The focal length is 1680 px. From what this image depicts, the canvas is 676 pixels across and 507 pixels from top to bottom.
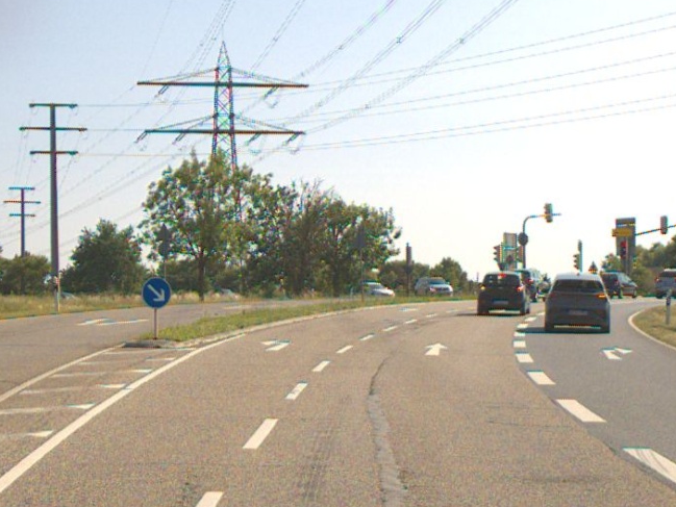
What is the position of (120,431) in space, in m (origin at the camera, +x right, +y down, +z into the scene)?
(-2.09, 1.63, 16.02)

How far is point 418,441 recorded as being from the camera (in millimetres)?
15498

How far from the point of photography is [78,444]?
14.9 meters

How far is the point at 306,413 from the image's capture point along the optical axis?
722 inches

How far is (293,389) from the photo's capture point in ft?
72.3

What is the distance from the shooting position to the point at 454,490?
1204cm

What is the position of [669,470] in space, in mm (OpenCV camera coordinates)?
(2667, 1668, 13747)

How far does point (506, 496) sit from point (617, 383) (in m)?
12.9

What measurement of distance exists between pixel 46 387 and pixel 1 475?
31.0 ft

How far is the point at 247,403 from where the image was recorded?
1980cm

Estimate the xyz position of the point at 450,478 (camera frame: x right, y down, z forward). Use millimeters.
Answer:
(854, 1633, 12869)

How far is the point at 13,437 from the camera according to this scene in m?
15.2

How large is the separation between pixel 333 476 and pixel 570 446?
3.68m

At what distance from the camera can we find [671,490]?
12411 mm

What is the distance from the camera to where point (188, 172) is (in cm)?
7972
